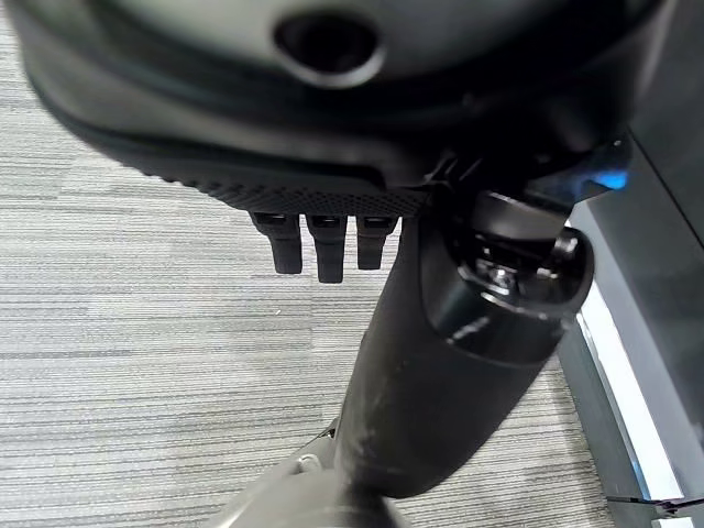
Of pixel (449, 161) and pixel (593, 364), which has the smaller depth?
pixel (449, 161)
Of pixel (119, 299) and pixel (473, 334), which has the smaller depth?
pixel (473, 334)
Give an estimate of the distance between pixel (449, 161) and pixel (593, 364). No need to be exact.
601 mm
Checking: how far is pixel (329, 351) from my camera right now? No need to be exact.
589 mm
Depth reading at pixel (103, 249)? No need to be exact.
606 mm
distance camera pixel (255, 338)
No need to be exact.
577 mm
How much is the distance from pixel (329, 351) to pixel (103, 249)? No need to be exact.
448 mm
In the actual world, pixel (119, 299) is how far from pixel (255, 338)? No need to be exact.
233 mm
